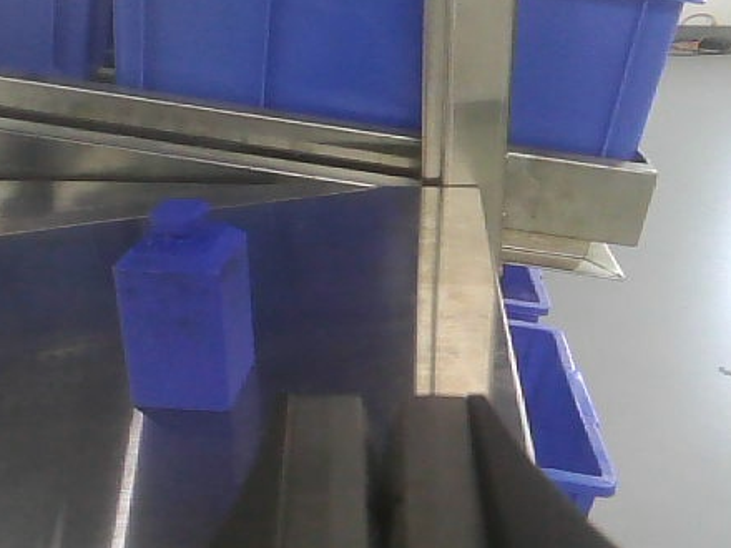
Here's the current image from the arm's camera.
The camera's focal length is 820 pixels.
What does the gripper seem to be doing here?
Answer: It seems to be approaching a small block-shaped object standing on a dark surface, perhaps to pick it up.
From where this photo was taken, how far away is the point at (x=592, y=342), in centimetres? Reply in plain English.
Answer: The point at (x=592, y=342) sits about 185.4 cm away.
Distance of the point at (x=175, y=507) from camera < 50 cm? Answer yes or no.
Answer: Yes.
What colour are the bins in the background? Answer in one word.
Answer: Blue
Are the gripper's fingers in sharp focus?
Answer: No, the gripper's fingers at the bottom of the photo look blurry.
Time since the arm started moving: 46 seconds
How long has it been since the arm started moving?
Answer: It has been 46 seconds since the arm started moving.
The spot near (x=469, y=107): less than 100 cm from camera? Answer yes or no.
Answer: Yes.
